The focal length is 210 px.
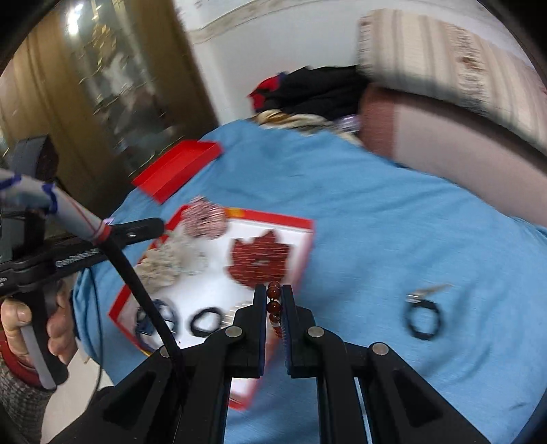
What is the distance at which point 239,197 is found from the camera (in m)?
0.406

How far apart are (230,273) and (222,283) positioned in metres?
0.024

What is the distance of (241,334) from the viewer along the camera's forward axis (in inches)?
2.99

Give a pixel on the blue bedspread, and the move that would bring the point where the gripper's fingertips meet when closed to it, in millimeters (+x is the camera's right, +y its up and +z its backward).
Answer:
(376, 212), offset (174, 75, -184)

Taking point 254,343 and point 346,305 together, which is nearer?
point 254,343

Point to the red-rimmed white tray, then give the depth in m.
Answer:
(273, 218), 0.317 m

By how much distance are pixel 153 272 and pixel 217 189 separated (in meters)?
0.235

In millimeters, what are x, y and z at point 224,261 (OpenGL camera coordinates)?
(-66, -37, -300)

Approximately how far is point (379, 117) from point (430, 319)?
1.439 feet

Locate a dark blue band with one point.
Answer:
[150,319]

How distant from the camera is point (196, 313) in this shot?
0.832ft

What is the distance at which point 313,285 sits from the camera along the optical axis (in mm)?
256

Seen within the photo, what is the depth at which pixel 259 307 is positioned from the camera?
98 millimetres

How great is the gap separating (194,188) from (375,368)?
0.487 metres

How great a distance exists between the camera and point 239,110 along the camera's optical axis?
99.6 centimetres

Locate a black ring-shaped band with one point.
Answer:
(207, 321)

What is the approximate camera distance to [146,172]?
23.16 inches

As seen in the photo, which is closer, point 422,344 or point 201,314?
point 422,344

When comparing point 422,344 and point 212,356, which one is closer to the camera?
point 212,356

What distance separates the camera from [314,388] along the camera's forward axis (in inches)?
6.88

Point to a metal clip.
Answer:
[414,297]

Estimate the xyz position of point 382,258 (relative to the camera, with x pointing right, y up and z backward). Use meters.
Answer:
(0.153, -0.031, -0.256)
